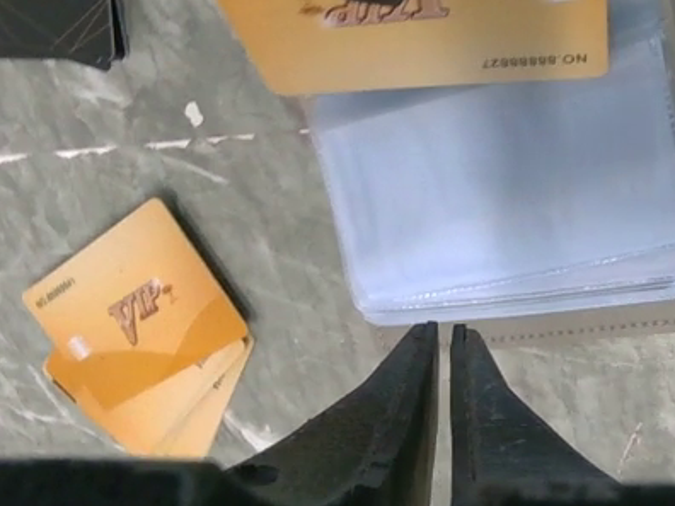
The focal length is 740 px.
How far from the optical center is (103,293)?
28.0 cm

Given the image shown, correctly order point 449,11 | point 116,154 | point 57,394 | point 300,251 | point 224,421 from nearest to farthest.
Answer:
1. point 449,11
2. point 300,251
3. point 116,154
4. point 224,421
5. point 57,394

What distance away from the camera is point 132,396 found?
294 mm

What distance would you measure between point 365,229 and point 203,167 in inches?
2.57

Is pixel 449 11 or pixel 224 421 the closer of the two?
pixel 449 11

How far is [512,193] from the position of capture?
189 mm

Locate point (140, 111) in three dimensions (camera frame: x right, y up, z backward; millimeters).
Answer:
(-61, 45, -250)

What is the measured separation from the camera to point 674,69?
163 millimetres

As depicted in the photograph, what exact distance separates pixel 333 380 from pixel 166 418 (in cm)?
7.5

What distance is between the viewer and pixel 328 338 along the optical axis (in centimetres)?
24.9

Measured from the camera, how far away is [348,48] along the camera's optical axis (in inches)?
6.81

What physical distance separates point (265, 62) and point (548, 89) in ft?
0.23

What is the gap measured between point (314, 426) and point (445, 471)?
167 mm

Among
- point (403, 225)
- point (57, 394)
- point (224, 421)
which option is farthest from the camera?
point (57, 394)

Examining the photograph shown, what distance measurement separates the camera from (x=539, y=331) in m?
0.21

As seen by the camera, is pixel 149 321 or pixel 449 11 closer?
pixel 449 11

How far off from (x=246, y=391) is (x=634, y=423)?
137 millimetres

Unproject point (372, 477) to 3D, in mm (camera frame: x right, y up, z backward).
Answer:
(4, -23, -75)

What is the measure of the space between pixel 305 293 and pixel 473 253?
0.222 feet

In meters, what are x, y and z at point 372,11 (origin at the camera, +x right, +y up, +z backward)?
(0.008, 0.053, -0.162)

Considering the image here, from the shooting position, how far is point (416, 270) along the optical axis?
208 millimetres

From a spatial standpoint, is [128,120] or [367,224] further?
[128,120]

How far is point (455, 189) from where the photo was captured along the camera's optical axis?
195 millimetres
